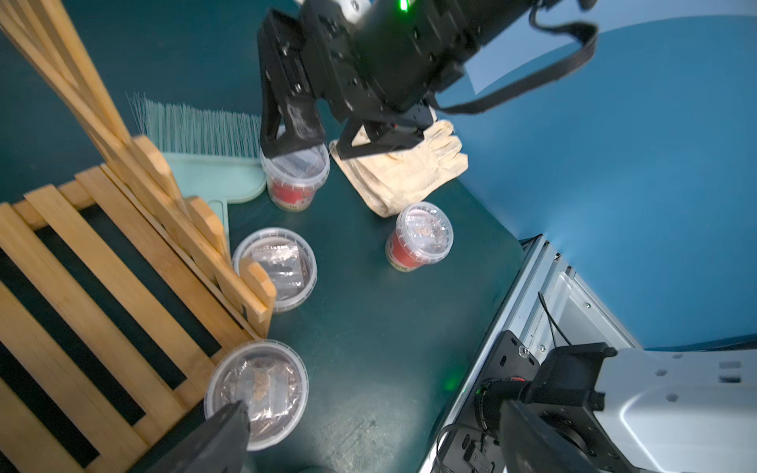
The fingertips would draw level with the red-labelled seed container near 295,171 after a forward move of 20 centimetres.
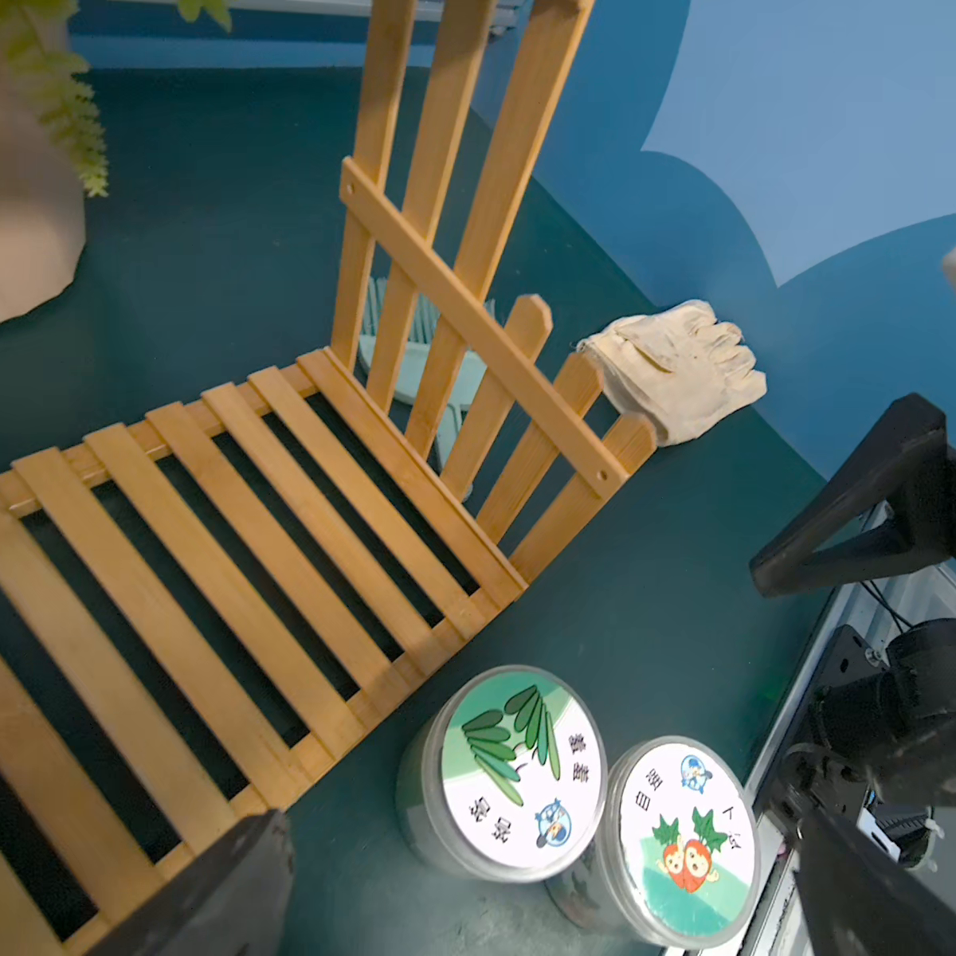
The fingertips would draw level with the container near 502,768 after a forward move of 10 centimetres.
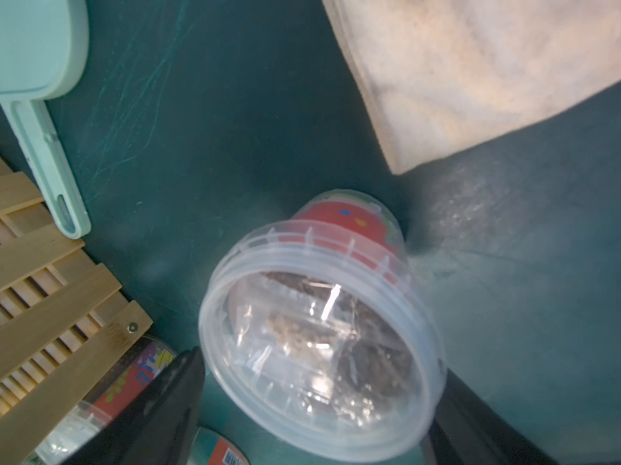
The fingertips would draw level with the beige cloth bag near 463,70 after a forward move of 3 centimetres.
